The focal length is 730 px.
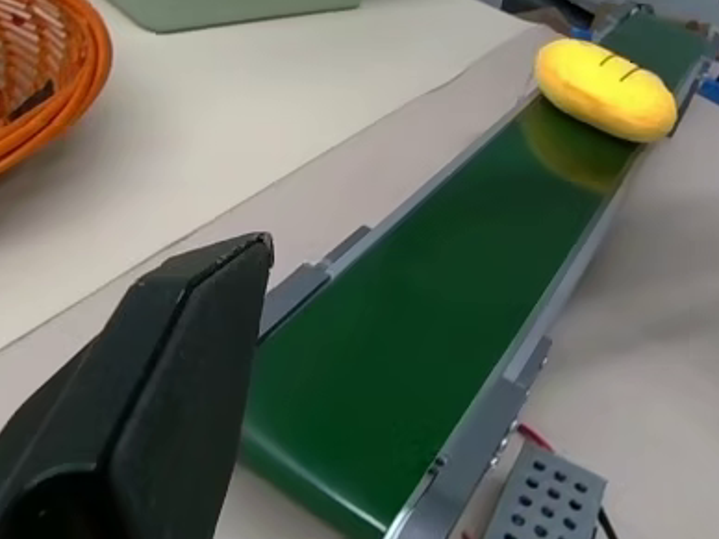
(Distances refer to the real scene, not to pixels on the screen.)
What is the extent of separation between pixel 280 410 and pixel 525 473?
3.98 inches

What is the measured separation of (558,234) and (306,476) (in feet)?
0.551

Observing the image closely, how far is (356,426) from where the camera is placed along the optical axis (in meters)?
0.241

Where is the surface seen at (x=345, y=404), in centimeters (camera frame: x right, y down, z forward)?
(-0.4, 4.4, 24.6)

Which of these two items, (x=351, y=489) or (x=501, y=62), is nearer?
(x=351, y=489)

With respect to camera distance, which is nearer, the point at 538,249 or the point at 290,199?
the point at 538,249

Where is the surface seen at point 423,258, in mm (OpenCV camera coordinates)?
(27, -5, 304)

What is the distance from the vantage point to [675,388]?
0.363m

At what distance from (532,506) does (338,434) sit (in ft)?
0.271

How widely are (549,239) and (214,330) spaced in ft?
0.871

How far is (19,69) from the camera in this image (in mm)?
446

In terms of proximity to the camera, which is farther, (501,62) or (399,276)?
(501,62)

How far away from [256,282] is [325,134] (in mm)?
409

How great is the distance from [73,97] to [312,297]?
18.1cm

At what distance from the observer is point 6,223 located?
372mm

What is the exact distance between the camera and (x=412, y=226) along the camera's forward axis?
0.319 meters

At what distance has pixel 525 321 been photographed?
28.4 cm

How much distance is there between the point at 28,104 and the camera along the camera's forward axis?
400 millimetres

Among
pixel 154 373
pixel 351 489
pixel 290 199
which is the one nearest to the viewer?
pixel 154 373

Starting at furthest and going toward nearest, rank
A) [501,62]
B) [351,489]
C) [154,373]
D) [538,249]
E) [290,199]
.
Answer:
[501,62], [290,199], [538,249], [351,489], [154,373]

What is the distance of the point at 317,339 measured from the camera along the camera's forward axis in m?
0.263

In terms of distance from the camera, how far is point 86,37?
1.327ft

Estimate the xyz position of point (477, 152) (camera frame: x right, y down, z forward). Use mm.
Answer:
(63, -62, 384)
